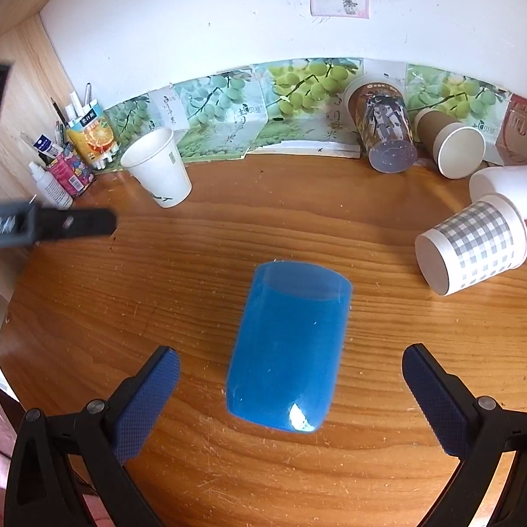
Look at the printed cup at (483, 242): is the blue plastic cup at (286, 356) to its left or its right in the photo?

left

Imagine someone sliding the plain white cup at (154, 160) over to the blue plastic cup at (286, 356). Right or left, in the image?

right

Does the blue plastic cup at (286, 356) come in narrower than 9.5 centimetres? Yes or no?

yes

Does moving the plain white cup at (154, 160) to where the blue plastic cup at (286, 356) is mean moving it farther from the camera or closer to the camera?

closer

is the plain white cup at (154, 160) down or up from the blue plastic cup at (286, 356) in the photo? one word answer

up

